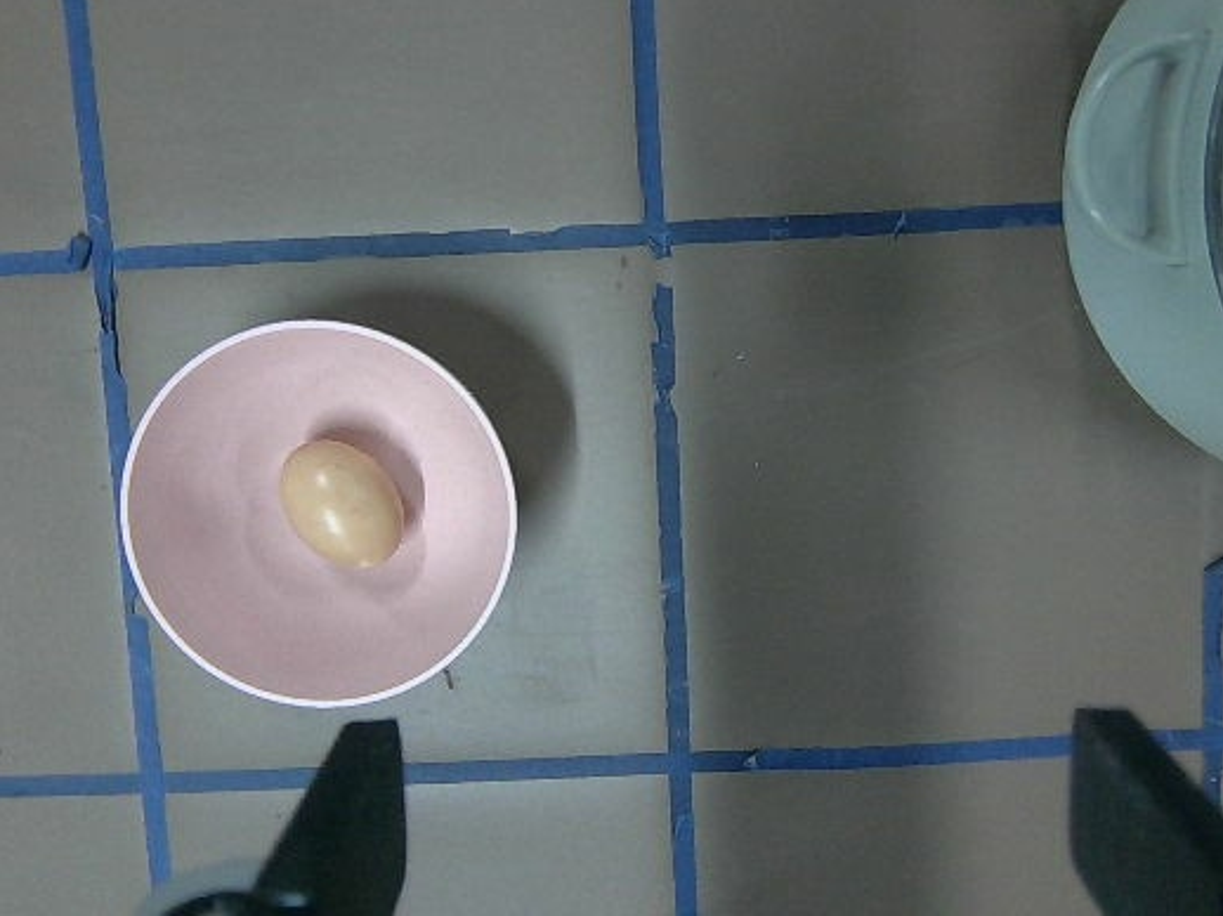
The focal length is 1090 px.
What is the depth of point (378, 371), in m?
0.45
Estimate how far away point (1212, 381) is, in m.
0.38
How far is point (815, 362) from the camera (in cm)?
47.5
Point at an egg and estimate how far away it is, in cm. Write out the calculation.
Location: (341, 501)
Edges: (292, 453), (391, 551)
Apparent size = √((391 − 292)² + (551 − 453)²) = 139 px
Physical size ≈ 5.7 cm
Distance = focal length × physical size / apparent size = 1090 × 5.7 / 139 = 44.7 cm
